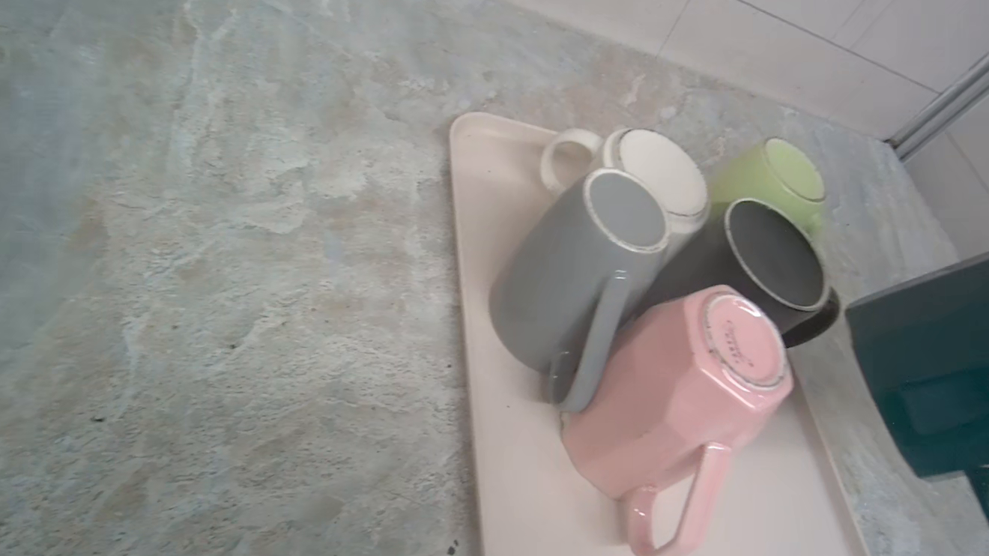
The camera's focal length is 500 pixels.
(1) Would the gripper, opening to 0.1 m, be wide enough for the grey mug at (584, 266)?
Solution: yes
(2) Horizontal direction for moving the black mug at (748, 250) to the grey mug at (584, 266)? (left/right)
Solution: left
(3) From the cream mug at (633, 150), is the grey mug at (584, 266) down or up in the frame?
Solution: down
